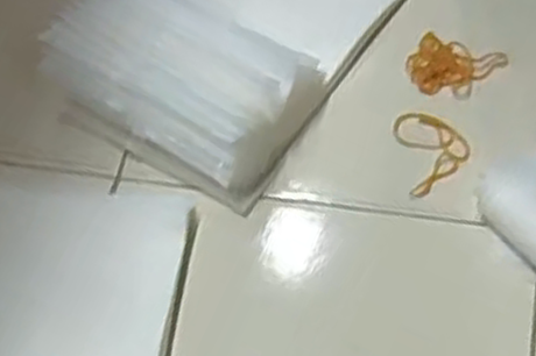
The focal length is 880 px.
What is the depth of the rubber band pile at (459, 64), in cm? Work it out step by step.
Edges: (419, 40), (506, 66)
Actual size ≈ 6.7 cm
Size in pixels = √((506 − 419)² + (66 − 40)²) = 91 px
Distance = focal length × actual size ÷ size in pixels = 880 × 6.7 ÷ 91 = 64.8 cm
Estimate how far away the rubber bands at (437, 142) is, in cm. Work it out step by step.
Edges: (401, 114), (425, 196)
Actual size ≈ 6.1 cm
Size in pixels = √((425 − 401)² + (196 − 114)²) = 85 px
Distance = focal length × actual size ÷ size in pixels = 880 × 6.1 ÷ 85 = 63.2 cm
